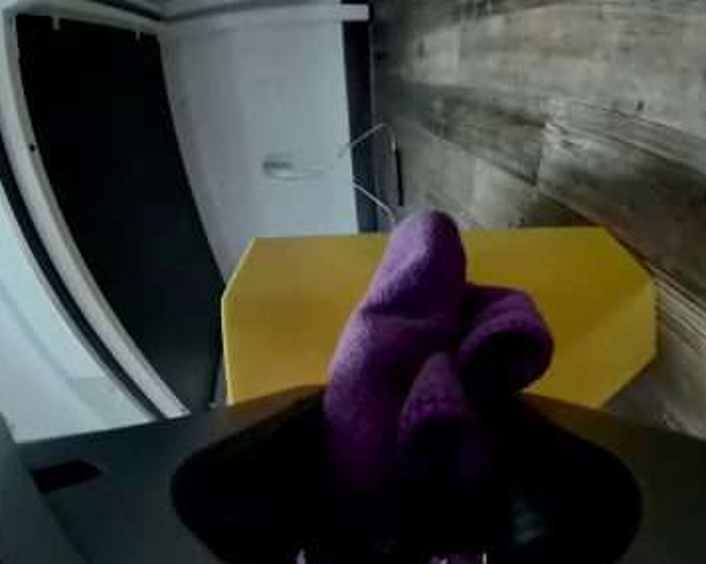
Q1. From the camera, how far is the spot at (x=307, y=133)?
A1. About 103.6 cm.

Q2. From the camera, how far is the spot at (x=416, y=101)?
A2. About 58.6 cm.

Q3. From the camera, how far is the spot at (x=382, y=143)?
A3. About 94.1 cm.

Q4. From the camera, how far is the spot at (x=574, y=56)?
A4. About 17.5 cm.

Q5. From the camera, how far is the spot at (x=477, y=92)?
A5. About 34.5 cm.

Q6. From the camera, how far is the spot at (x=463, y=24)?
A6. About 32.6 cm.

